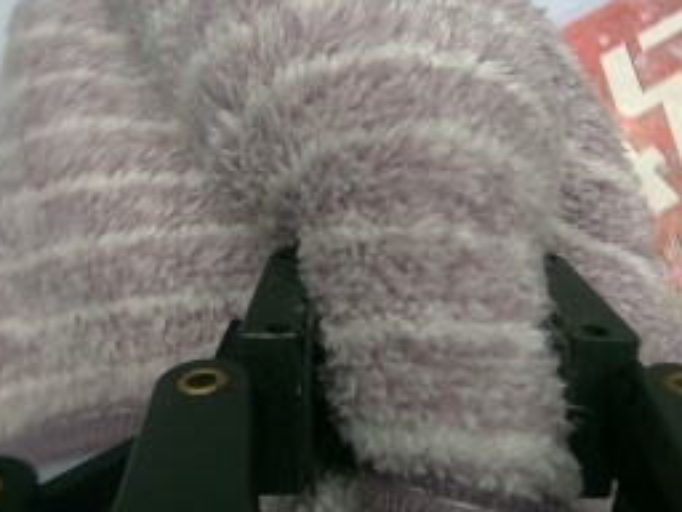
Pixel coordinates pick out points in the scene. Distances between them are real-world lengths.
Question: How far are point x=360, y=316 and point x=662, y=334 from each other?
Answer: 5.3 cm

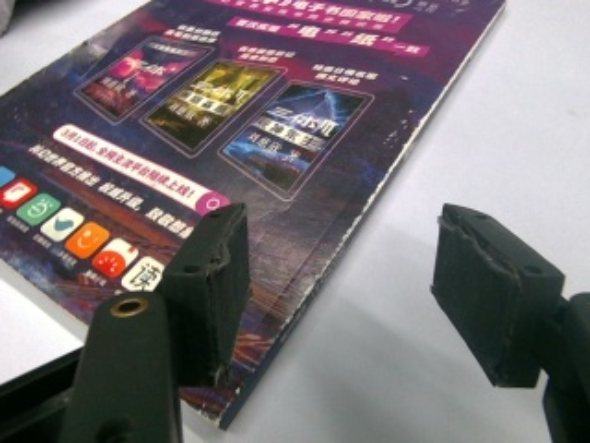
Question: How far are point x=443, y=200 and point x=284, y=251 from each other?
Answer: 6.4 cm

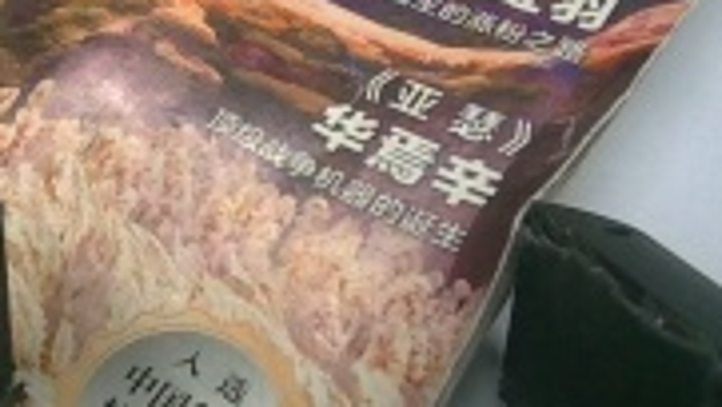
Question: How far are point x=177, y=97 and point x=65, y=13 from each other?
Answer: 2.5 cm

